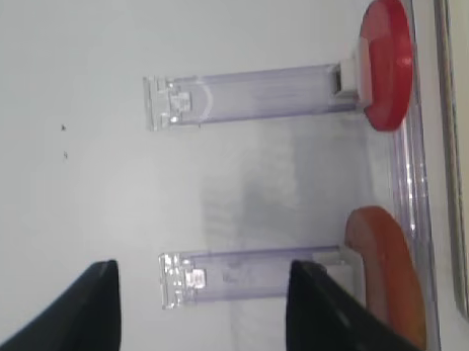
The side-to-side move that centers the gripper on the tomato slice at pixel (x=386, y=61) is 11cm right.
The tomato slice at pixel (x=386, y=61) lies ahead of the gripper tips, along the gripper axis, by 18cm.
